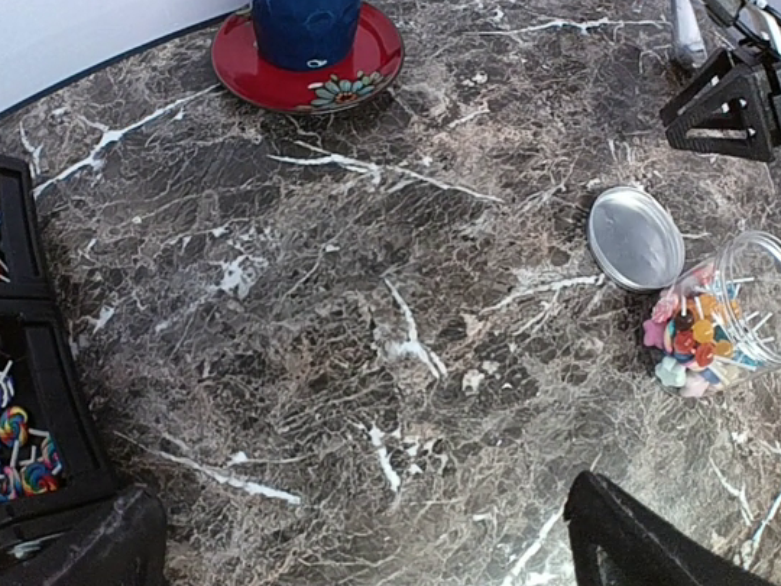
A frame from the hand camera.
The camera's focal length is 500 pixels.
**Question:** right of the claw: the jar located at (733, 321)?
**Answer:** Yes

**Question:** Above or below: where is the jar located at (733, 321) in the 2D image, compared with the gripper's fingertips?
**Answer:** Above

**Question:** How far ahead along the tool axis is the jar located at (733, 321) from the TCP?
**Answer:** Approx. 12.3 centimetres

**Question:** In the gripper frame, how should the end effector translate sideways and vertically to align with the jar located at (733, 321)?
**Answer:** 20.6 centimetres to the right; 3.6 centimetres down

